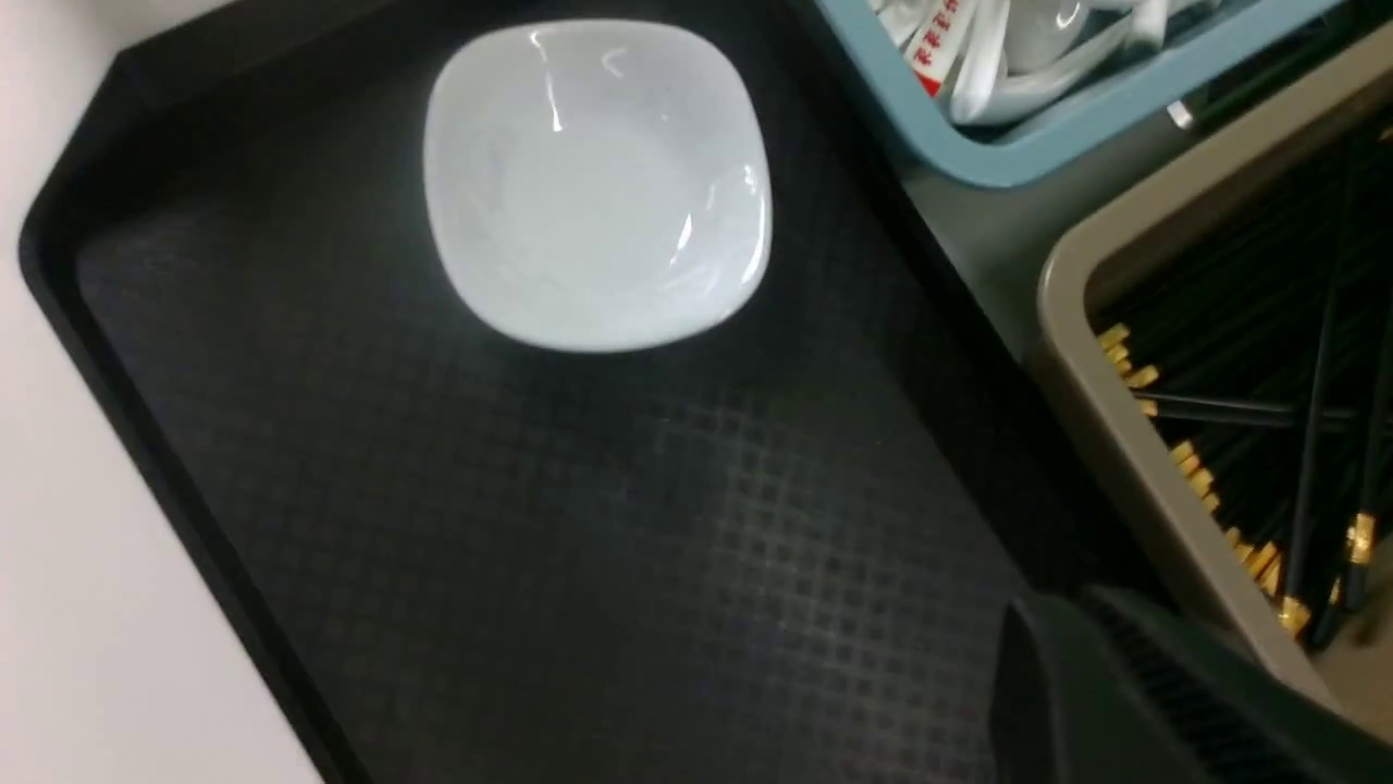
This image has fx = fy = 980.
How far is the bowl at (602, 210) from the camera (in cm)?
36.6
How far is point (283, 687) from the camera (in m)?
0.355
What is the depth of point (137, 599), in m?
0.353
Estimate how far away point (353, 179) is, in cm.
38.6
